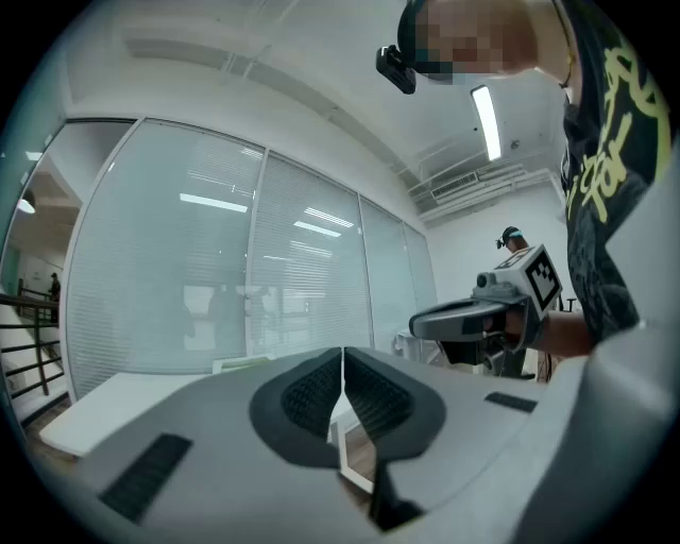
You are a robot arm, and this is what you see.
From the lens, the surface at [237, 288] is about seventy-four centimetres away.
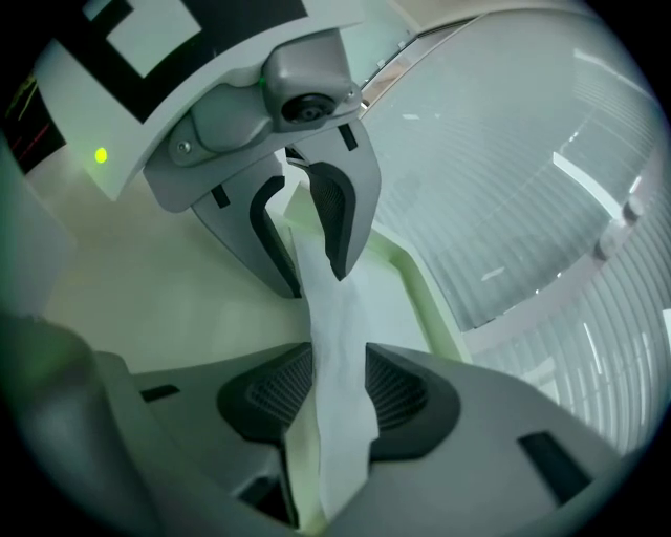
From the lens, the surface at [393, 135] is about forty-six centimetres away.
